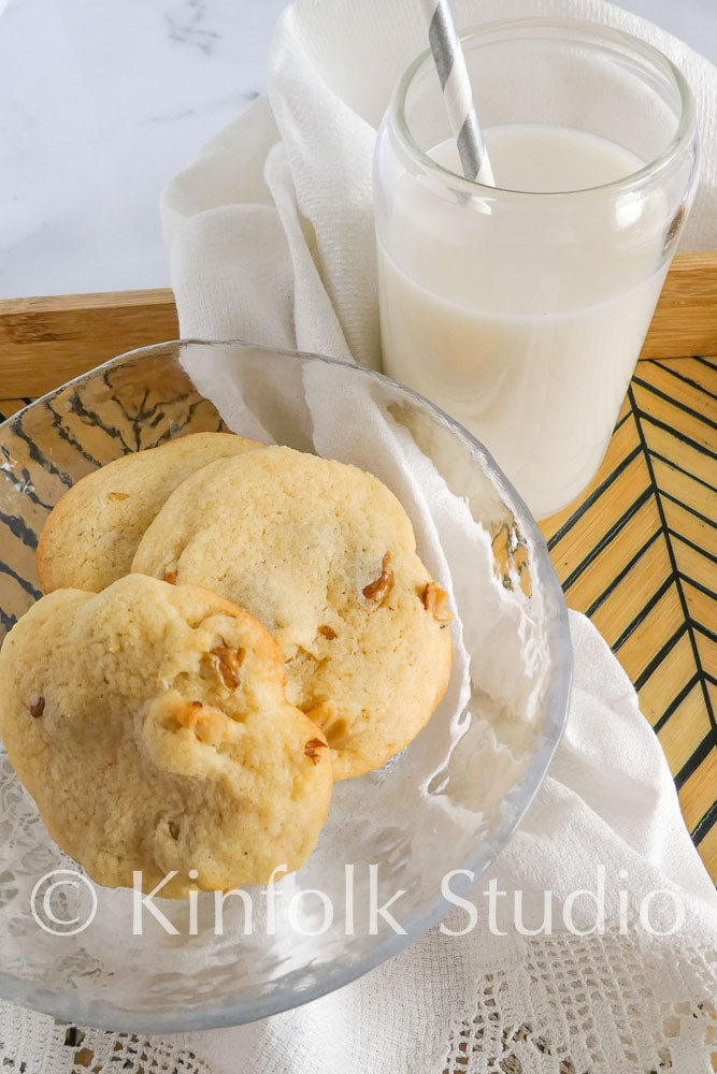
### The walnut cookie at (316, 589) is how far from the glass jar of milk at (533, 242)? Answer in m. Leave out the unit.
0.095

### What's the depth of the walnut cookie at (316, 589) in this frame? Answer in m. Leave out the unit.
0.384

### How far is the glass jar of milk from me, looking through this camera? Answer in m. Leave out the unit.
0.382

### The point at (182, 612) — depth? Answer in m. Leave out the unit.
0.363

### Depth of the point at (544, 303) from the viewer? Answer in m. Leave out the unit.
0.393

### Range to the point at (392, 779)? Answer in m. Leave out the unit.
0.407

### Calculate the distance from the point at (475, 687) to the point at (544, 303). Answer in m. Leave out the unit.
0.096

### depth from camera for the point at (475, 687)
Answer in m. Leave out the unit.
0.409

